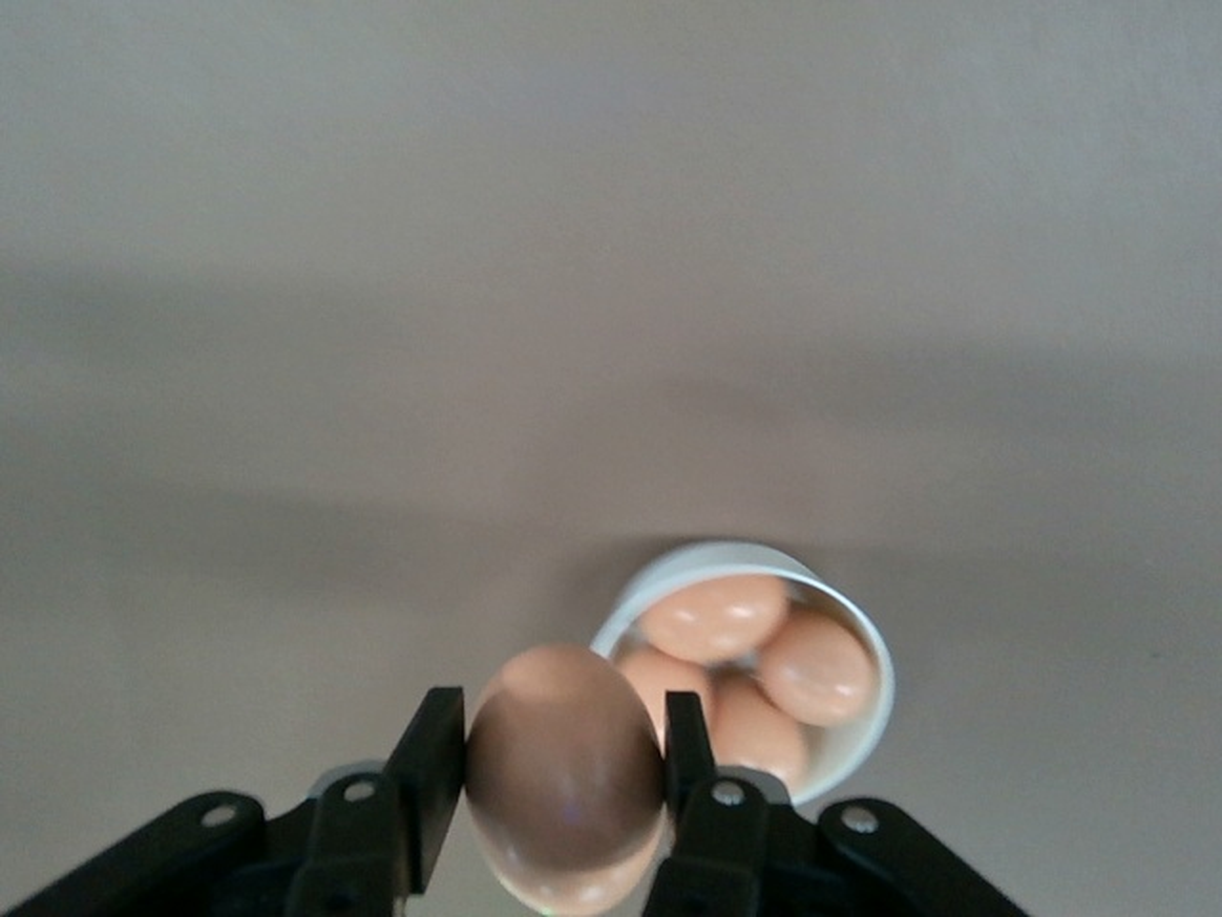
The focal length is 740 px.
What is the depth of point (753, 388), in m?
0.29
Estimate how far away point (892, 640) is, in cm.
32.9
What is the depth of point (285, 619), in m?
0.33
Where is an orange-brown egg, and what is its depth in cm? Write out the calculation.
Position in the image: (715, 619)
Edges: (646, 637), (786, 602)
Span in pixels = √((786 - 646)² + (637 - 602)²) = 144 px
Physical span ≈ 5.8 cm
Distance = focal length · physical span / span in pixels = 740 · 5.8 / 144 = 29.8 cm
